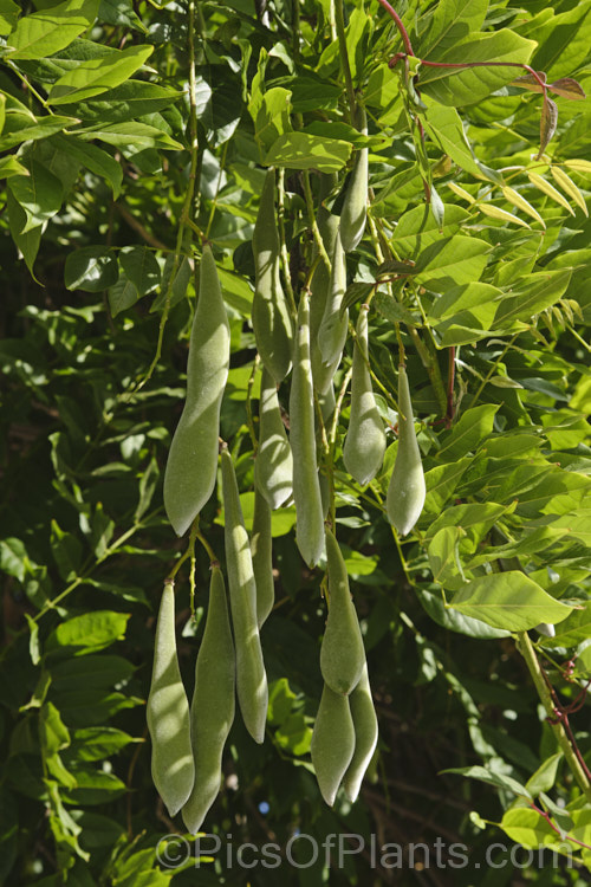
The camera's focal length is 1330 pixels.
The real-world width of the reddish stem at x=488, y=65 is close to 0.2 cm.
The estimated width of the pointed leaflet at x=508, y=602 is 2.7 cm.
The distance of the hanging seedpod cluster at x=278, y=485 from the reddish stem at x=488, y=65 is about 21.0 cm.
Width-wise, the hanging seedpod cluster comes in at 10.6 cm.
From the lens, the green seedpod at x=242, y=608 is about 57.4 cm away.
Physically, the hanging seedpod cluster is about 31.3 cm in length.
